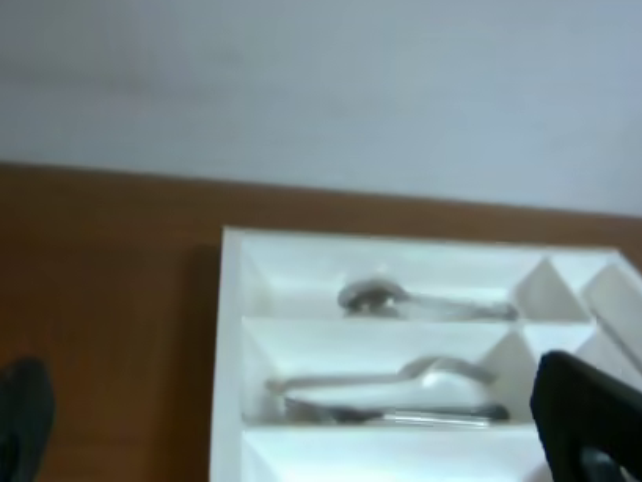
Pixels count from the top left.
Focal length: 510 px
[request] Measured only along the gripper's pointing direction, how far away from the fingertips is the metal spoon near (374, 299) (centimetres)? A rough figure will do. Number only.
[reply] 35
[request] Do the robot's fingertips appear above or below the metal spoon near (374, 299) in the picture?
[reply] below
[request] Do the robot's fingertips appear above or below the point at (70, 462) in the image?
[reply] above
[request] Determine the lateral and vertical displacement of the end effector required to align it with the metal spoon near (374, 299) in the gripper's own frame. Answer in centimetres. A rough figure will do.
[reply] right: 8; down: 24
